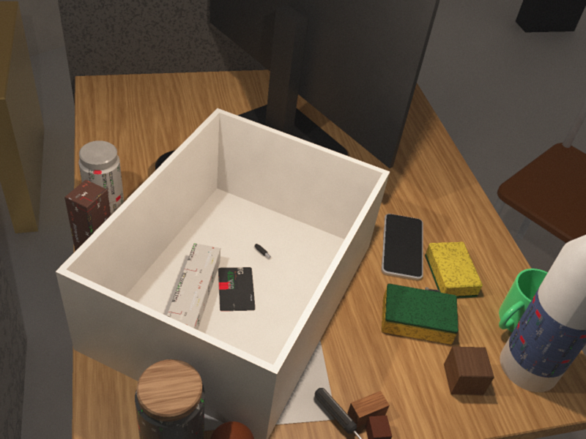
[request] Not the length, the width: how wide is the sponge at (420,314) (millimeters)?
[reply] ~76 millimetres
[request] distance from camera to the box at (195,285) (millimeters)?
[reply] ~966 millimetres
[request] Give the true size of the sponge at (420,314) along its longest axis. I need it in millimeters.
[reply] ~113 millimetres
